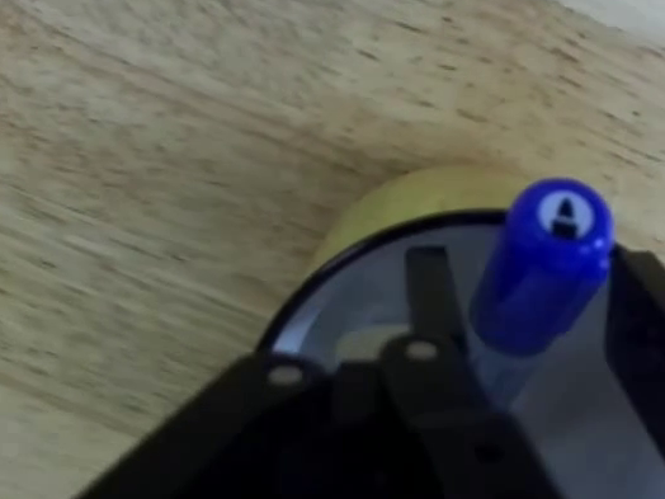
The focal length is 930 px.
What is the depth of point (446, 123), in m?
0.252
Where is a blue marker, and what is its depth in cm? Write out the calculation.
Location: (534, 295)
Endpoints: (485, 271), (582, 311)
Span in pixels = √((582 − 485)² + (311 − 271)²) = 105 px
Real span ≈ 1.7 cm
Distance = focal length × real span ÷ span in pixels = 930 × 1.7 ÷ 105 = 15.1 cm
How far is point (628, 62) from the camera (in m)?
0.247
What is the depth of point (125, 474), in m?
0.100
